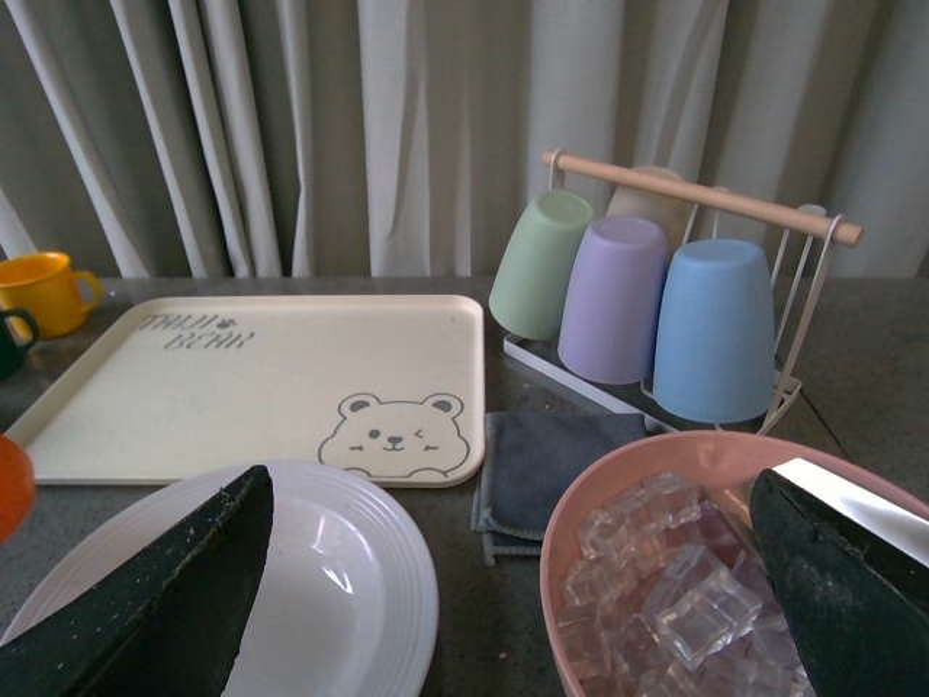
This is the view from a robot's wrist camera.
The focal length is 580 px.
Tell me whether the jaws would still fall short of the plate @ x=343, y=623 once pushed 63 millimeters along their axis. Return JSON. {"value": true}
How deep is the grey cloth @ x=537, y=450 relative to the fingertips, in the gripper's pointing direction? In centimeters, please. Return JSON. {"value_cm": 25.9}
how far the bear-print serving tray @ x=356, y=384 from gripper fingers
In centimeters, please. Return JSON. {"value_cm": 42.9}
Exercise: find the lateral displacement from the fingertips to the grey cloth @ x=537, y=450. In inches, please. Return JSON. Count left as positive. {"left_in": -1.8}
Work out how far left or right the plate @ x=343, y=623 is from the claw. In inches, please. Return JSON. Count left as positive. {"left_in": 3.0}
